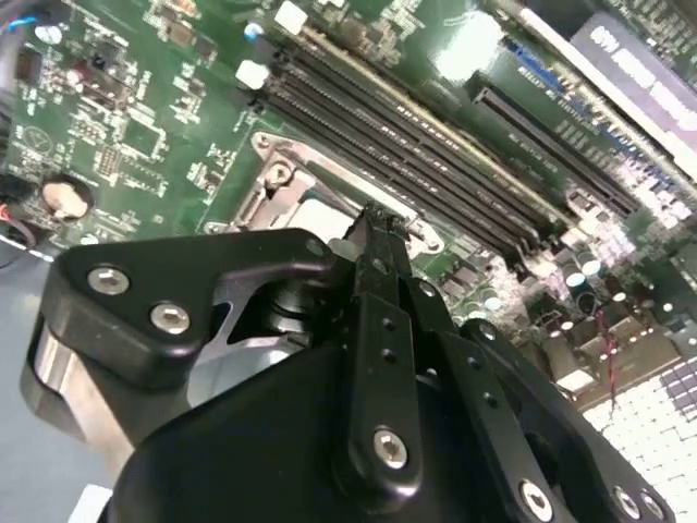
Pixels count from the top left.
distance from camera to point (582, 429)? I'd say 0.092 meters.
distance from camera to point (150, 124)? I'd say 0.183 meters.
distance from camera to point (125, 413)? I'd say 0.064 meters.
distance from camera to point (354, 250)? I'd say 0.132 meters.
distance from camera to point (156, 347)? I'd say 0.065 meters.
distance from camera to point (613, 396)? I'd say 0.218 meters.
